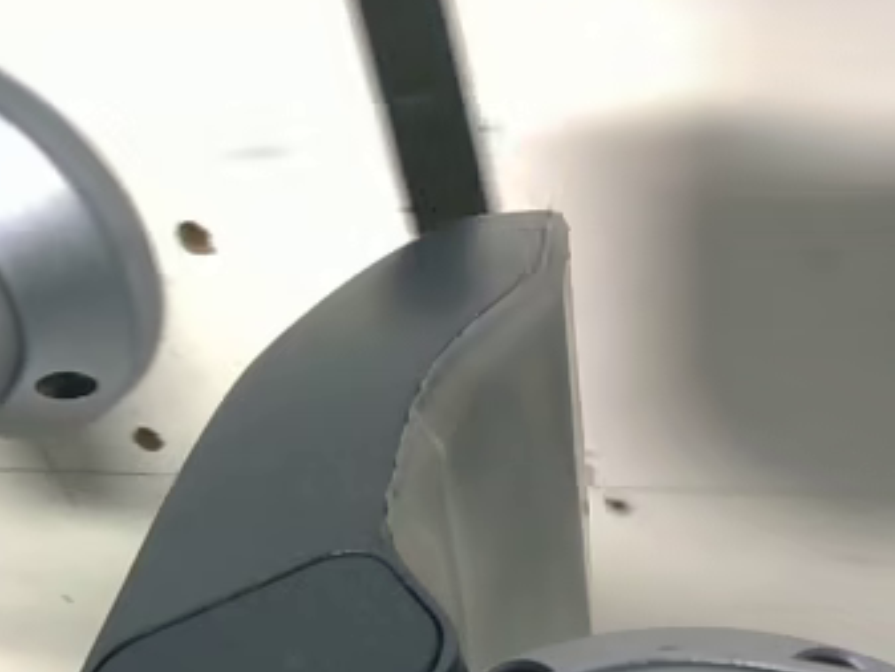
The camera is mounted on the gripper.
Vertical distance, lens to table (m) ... 0.18
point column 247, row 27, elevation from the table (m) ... 0.00
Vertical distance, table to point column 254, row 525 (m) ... 0.13
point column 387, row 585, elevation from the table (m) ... 0.14
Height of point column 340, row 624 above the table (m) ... 0.14
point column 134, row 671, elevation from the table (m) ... 0.15
